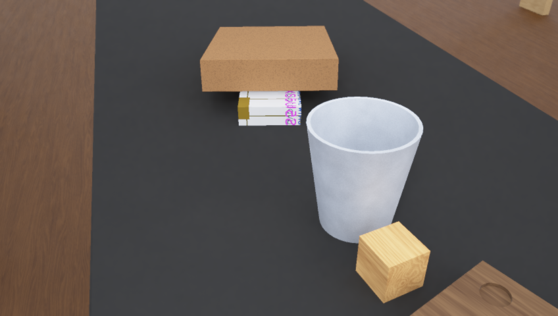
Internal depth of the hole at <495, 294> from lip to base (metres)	0.003
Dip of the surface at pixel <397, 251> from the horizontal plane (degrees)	0
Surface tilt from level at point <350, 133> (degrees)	82
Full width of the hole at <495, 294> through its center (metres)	0.021
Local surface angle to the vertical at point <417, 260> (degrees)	1
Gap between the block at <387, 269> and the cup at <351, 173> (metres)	0.016
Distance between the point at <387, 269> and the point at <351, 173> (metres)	0.072
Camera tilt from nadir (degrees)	57
